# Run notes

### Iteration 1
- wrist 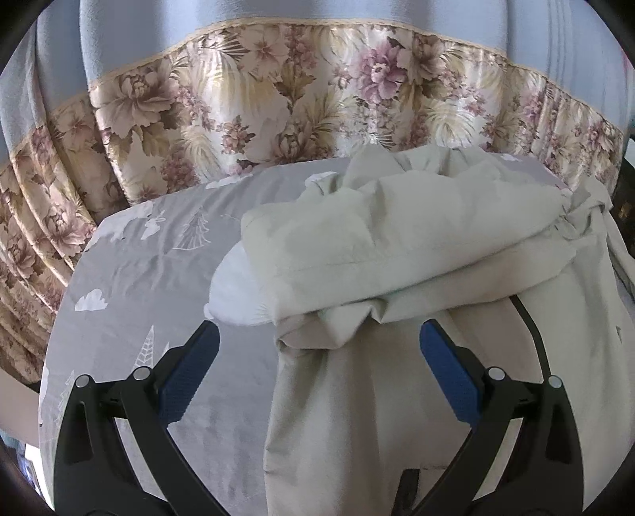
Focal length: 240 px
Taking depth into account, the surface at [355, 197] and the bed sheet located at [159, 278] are 21.9 cm apart.

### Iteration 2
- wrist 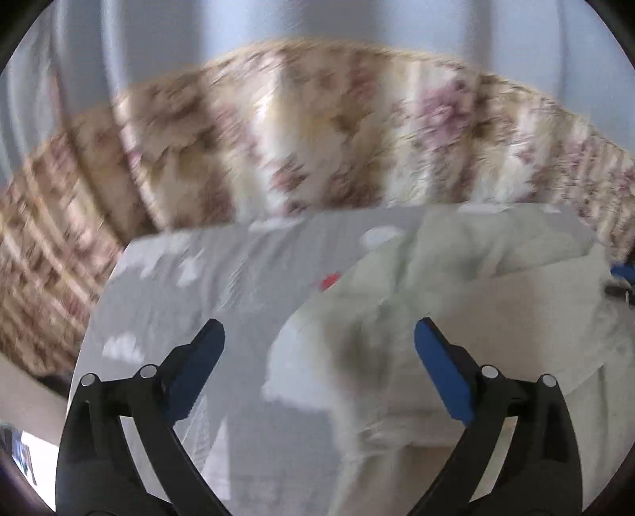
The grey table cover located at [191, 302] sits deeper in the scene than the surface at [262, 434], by 9.9 cm.
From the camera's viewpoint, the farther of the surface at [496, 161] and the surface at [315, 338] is the surface at [496, 161].
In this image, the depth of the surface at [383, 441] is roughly 12.4 cm.

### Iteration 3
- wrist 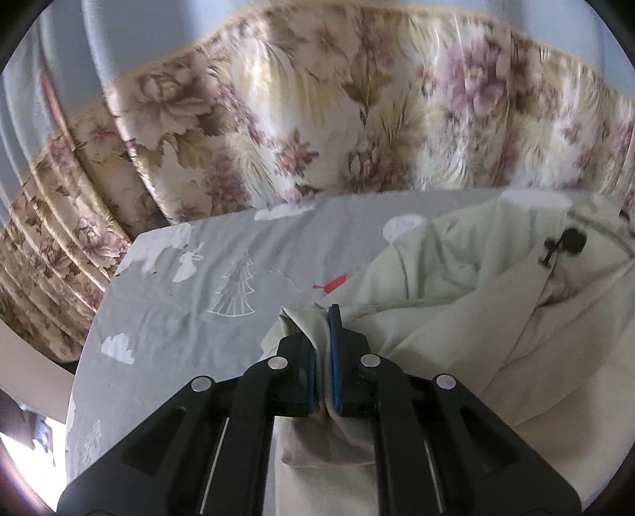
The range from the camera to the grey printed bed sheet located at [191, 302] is 23.2 cm.

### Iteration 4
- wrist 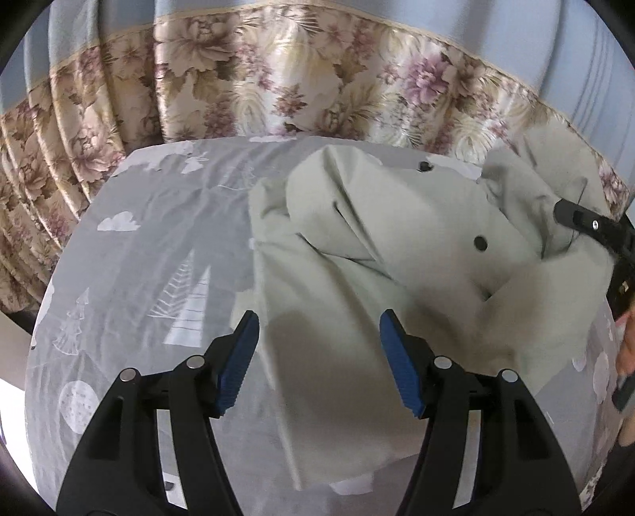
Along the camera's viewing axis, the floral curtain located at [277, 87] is 33.0 cm out.
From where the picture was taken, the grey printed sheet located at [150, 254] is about 21.3 cm away.
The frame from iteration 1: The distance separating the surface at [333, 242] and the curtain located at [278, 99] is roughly 30.7 cm.
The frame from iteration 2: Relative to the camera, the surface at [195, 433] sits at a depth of 15.4 cm.

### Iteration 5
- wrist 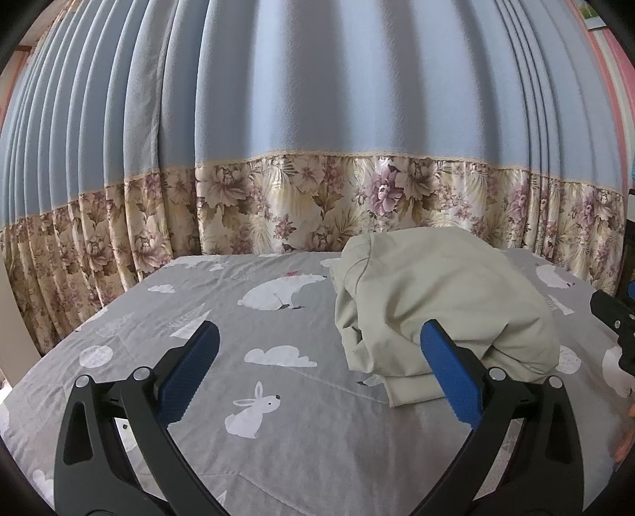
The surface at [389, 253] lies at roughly 31.0 cm from the camera.
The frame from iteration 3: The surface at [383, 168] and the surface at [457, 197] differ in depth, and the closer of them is the surface at [457, 197].
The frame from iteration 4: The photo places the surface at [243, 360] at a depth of 9.1 cm.
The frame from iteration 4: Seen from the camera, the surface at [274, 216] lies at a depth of 23.3 cm.
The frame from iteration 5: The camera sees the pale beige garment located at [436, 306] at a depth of 19.7 cm.
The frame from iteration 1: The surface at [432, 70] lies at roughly 36.8 cm from the camera.
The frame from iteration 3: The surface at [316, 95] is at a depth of 22.5 cm.
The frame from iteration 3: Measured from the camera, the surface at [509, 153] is 33.0 cm away.
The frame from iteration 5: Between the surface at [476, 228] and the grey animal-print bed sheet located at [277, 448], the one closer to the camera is the grey animal-print bed sheet located at [277, 448].
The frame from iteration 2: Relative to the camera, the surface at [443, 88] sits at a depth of 27.5 cm.
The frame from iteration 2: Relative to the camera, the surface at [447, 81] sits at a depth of 26.3 cm.
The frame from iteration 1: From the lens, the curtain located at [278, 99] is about 33.7 cm away.
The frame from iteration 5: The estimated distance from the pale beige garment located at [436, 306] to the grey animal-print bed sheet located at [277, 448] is 17.9 cm.
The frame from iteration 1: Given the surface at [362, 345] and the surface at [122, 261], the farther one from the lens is the surface at [122, 261].
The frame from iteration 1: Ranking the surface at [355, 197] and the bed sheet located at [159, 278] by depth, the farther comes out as the bed sheet located at [159, 278].
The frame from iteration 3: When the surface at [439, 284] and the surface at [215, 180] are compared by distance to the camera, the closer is the surface at [439, 284].
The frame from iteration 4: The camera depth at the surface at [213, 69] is 32.9 cm.
